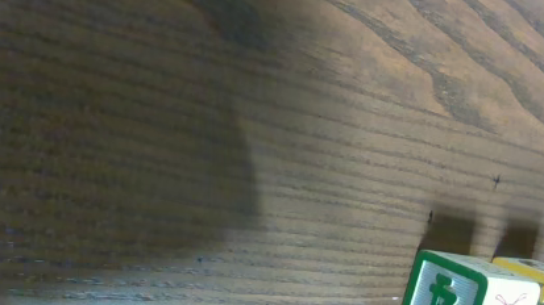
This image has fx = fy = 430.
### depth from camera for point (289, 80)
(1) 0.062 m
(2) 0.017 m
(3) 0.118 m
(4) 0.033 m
(3)

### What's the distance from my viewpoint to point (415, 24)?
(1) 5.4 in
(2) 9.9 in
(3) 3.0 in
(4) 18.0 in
(1)

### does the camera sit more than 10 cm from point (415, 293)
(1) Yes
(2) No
(1)

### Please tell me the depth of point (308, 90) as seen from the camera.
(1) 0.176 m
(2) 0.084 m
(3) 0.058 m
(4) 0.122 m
(4)

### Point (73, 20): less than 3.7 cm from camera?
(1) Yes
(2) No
(2)

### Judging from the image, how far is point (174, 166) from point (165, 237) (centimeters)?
1.8 cm

